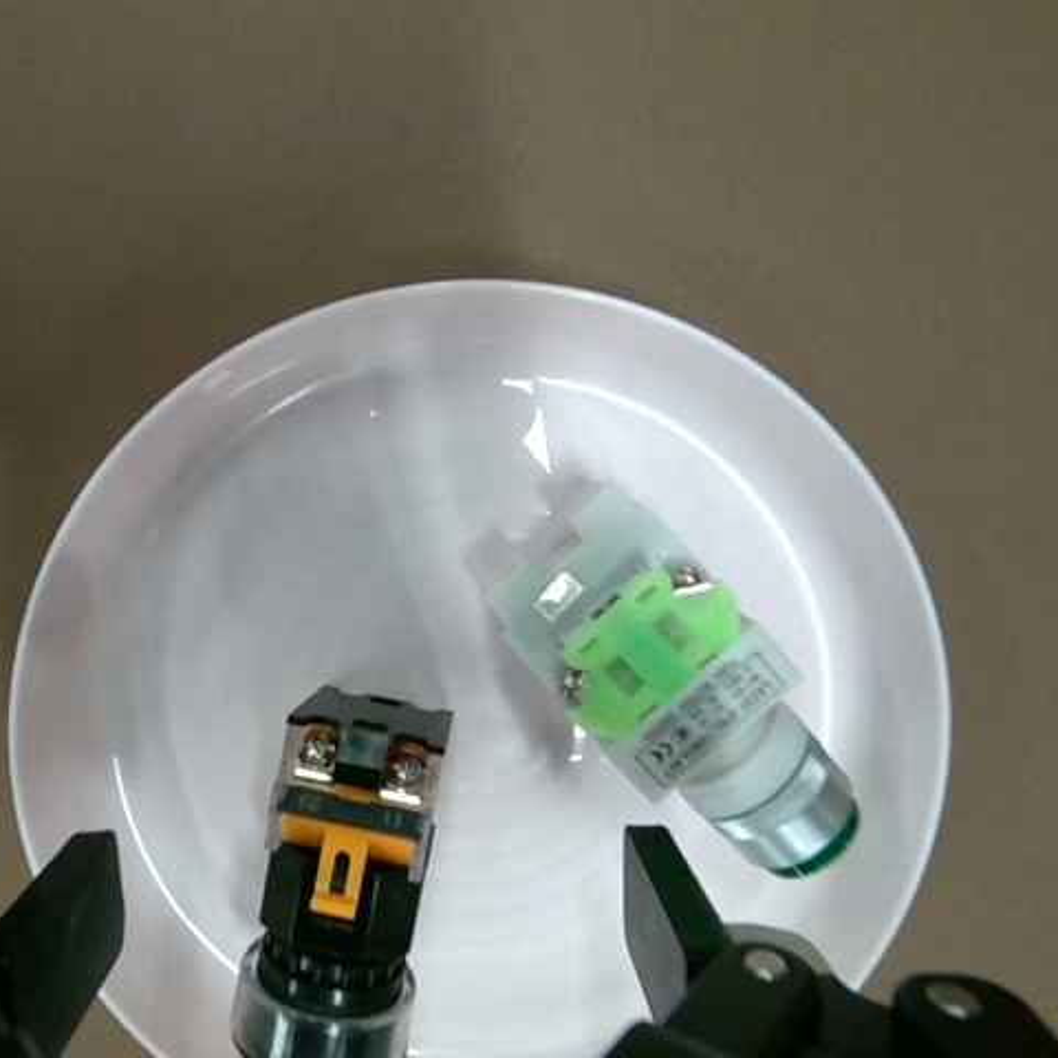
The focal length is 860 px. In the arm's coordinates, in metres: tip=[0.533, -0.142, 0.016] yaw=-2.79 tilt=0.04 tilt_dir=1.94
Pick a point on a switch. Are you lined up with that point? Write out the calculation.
Switch: at (353, 827)
Going straight down, the gripper lands at: (372, 843)
Error right in the image ≈ -0.002 m
Error up in the image ≈ 0.010 m
Image right, in the arm's axes = (cos(yaw), sin(yaw)) = (cos(-2.79), sin(-2.79)) = (-0.939, -0.344)
Image up, in the arm's axes = (-sin(yaw), cos(yaw)) = (0.344, -0.939)
Move = error right × image right + error up × image up = -0.002 × (-0.939, -0.344) + 0.010 × (0.344, -0.939) = (0.005, -0.009) m
Target = tip + move = (0.533, -0.142) + (0.005, -0.009) = (0.538, -0.151) m
Distance to move = √(0.005² + (-0.009)²) = 0.010 m
Lined up (within 0.02 m)? 0.010 < 0.02, so yes
